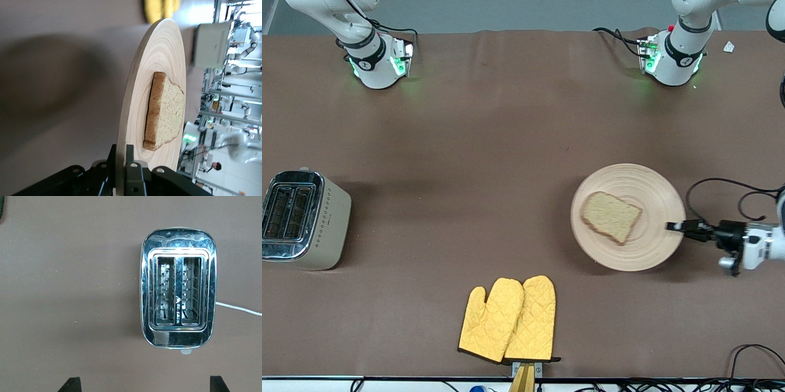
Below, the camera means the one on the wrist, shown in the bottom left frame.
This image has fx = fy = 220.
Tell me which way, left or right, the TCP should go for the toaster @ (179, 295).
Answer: right
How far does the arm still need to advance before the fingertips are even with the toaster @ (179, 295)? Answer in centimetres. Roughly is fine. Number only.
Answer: 28
